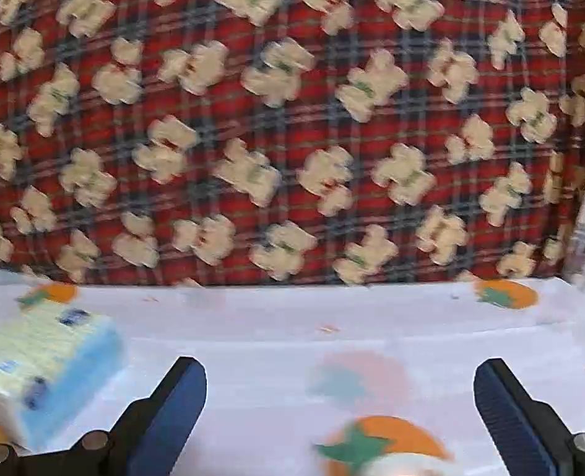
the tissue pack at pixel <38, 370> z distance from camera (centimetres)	20.2
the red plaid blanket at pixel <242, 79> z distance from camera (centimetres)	38.5
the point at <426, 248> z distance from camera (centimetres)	47.4
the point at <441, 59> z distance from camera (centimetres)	38.8
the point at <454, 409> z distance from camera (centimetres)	24.3
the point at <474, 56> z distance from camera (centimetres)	39.1
